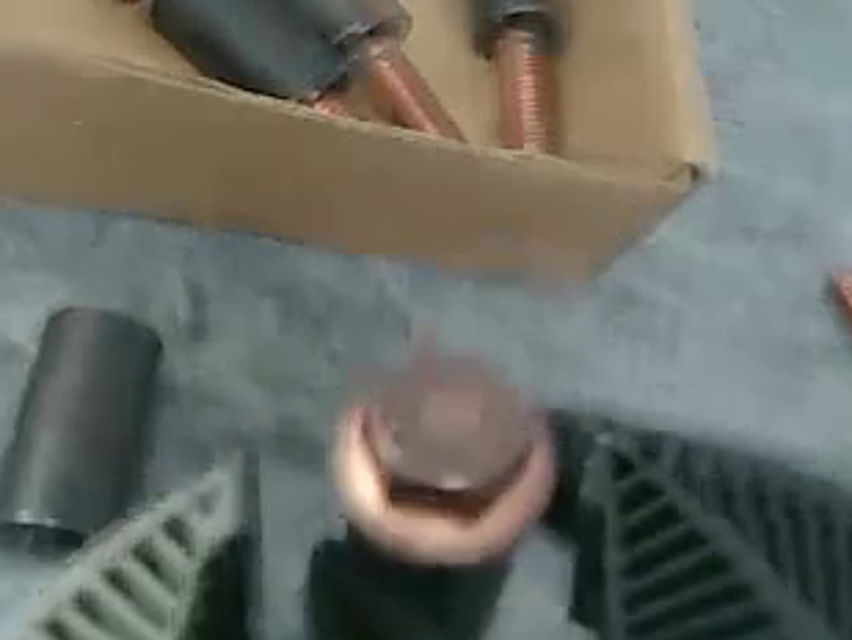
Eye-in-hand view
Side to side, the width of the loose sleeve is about 1.6 cm.
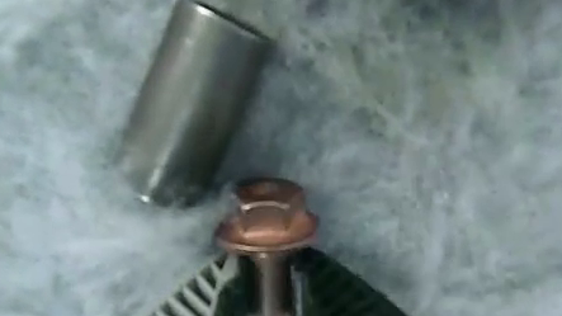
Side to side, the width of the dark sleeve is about 1.8 cm.
